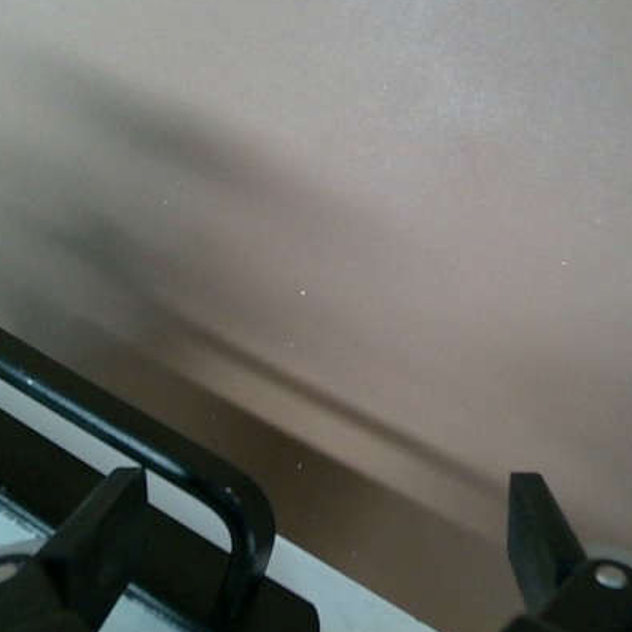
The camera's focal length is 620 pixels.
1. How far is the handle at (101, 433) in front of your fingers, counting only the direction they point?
1.1 centimeters
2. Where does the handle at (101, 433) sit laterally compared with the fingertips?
left by 6.6 centimeters
